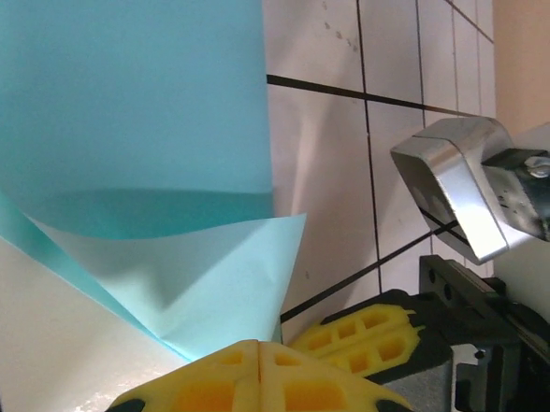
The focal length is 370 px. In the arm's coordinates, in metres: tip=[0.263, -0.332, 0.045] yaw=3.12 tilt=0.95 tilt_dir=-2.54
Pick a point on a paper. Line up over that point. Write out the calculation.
Paper: at (185, 271)
Spot straight below the gripper: (172, 337)
Error right in the picture ≈ 0.004 m
Error up in the picture ≈ 0.021 m
Picture right, in the arm's axes = (cos(yaw), sin(yaw)) = (cos(3.12), sin(3.12)) = (-1.000, 0.022)
Picture up, in the arm's axes = (-sin(yaw), cos(yaw)) = (-0.022, -1.000)
Move = error right × picture right + error up × picture up = 0.004 × (-1.000, 0.022) + 0.021 × (-0.022, -1.000) = (-0.004, -0.021) m
New position = tip + move = (0.263, -0.332) + (-0.004, -0.021) = (0.259, -0.353) m
Length of the move = √((-0.004)² + (-0.021)²) = 0.021 m
Lined up before moving (within 0.02 m)? 0.021 ≥ 0.02, so no
